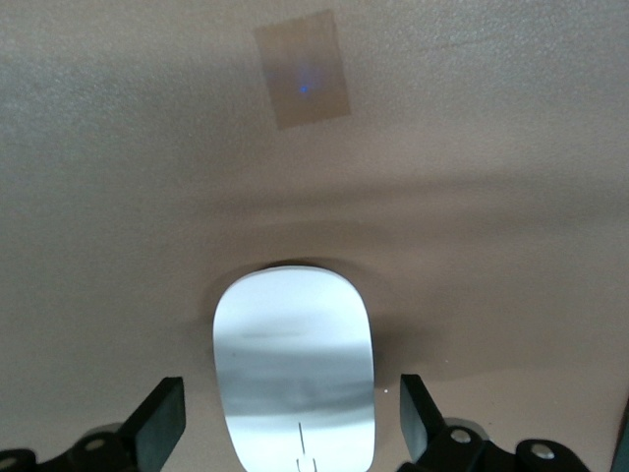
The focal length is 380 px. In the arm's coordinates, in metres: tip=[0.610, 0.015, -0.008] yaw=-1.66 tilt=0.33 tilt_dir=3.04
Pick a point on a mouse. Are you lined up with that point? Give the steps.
Mouse: pixel (295, 364)
Where the gripper would land: (293, 384)
Error right in the image ≈ 0.003 m
Error up in the image ≈ 0.022 m
Image right, in the arm's axes = (cos(yaw), sin(yaw)) = (cos(-1.66), sin(-1.66)) = (-0.089, -0.996)
Image up, in the arm's axes = (-sin(yaw), cos(yaw)) = (0.996, -0.089)
Move = error right × image right + error up × image up = 0.003 × (-0.089, -0.996) + 0.022 × (0.996, -0.089) = (0.022, -0.005) m
Target = tip + move = (0.610, 0.015) + (0.022, -0.005) = (0.632, 0.010) m
Distance to move = √(0.022² + (-0.005)²) = 0.023 m
Lined up (within 0.02 m)? 0.023 ≥ 0.02, so no
